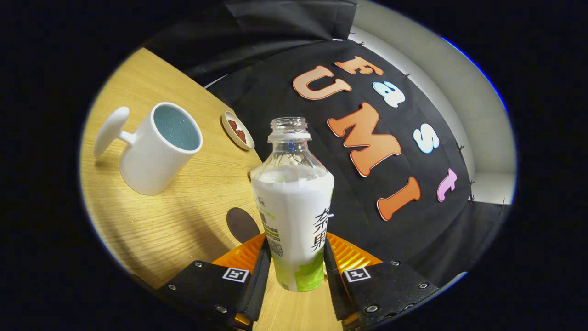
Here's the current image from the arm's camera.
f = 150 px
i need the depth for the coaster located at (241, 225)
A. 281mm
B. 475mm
A.
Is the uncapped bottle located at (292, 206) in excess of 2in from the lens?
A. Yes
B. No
A.
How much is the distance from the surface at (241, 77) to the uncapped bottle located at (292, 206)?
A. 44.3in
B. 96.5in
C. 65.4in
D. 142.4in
A.
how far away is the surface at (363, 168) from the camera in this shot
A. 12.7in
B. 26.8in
B.
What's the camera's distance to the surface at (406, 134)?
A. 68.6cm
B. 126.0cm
A.
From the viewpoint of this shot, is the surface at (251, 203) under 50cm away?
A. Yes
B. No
A.
